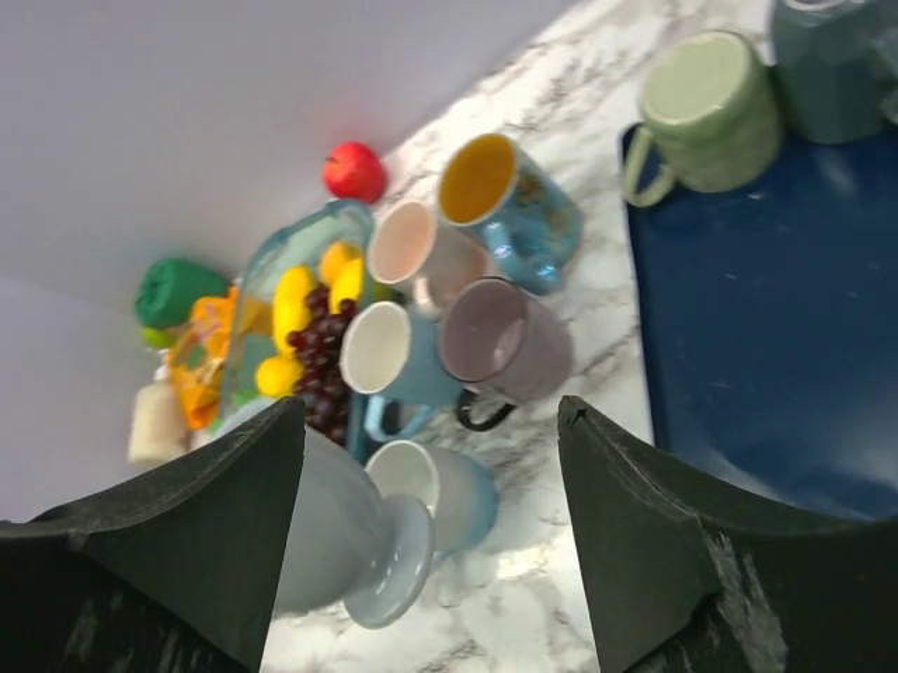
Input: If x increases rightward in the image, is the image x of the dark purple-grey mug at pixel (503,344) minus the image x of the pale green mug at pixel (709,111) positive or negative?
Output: Negative.
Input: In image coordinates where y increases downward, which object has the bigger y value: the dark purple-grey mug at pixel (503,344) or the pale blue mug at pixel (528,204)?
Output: The dark purple-grey mug.
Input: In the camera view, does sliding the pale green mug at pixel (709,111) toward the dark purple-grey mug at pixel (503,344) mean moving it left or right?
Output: Left.
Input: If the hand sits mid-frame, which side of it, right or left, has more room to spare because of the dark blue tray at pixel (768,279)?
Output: Left.
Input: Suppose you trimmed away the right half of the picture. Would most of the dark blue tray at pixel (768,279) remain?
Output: No.
